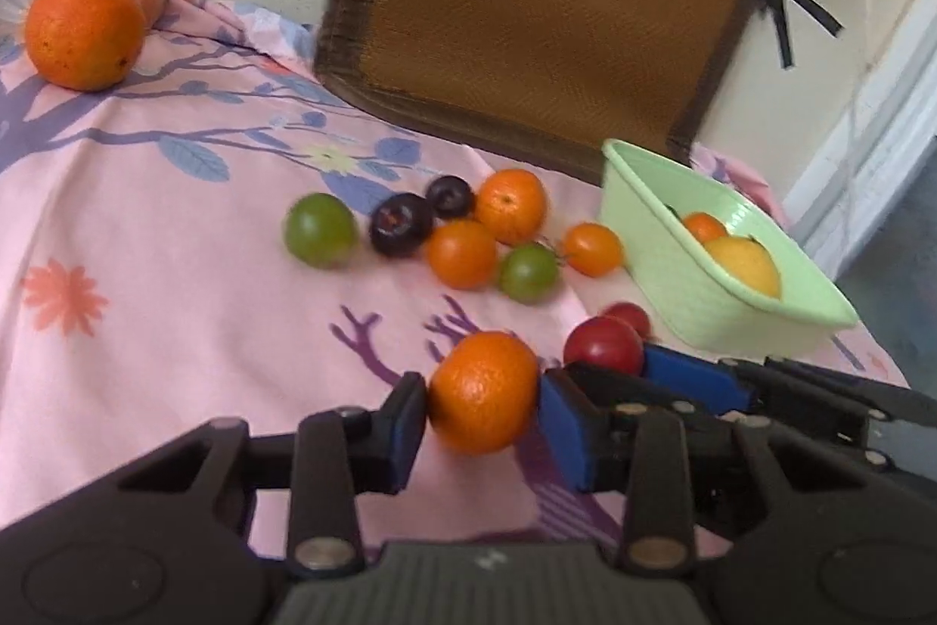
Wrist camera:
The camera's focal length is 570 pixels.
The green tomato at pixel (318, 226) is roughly 1.2 in across.
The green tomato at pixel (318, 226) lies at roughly 8.2 in from the camera.
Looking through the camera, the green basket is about 11.3 in away.
